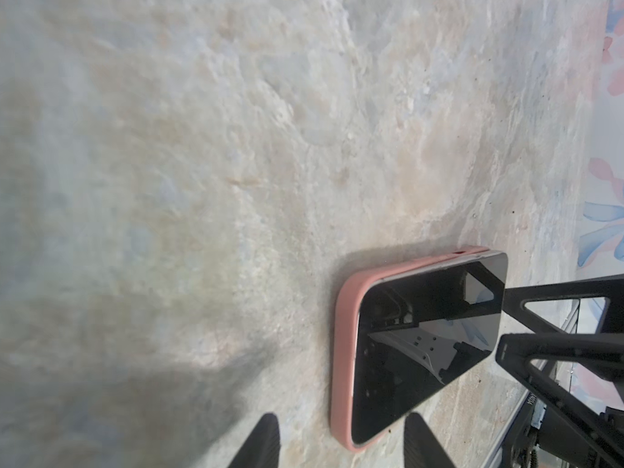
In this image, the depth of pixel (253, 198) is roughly 10 centimetres.
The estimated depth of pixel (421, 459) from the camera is 7 centimetres.
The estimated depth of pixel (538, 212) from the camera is 31 centimetres.
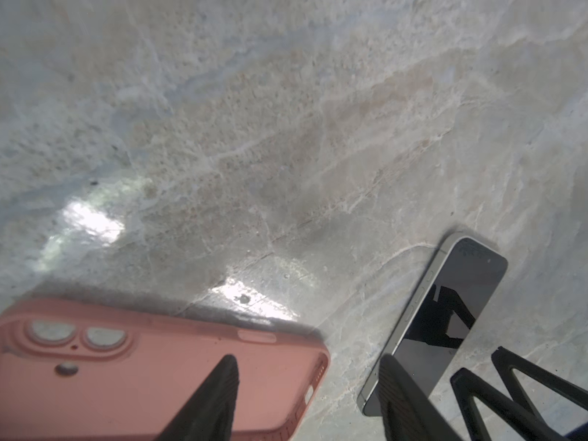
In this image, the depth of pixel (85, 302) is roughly 11 centimetres.
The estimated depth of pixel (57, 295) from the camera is 10 centimetres.
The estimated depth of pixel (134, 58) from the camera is 9 centimetres.
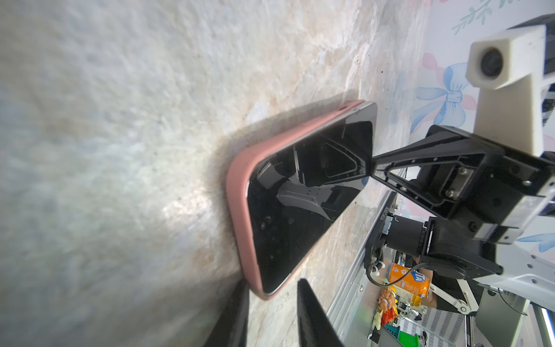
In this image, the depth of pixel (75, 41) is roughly 4 centimetres.
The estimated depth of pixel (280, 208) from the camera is 9 centimetres.
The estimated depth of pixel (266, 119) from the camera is 9 centimetres.
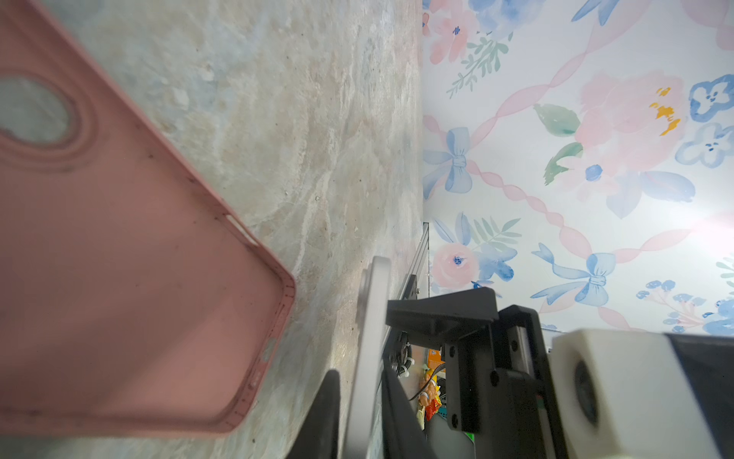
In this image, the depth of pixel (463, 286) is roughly 73 centimetres.
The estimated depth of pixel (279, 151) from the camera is 14 centimetres.
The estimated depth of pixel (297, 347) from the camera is 17 centimetres.
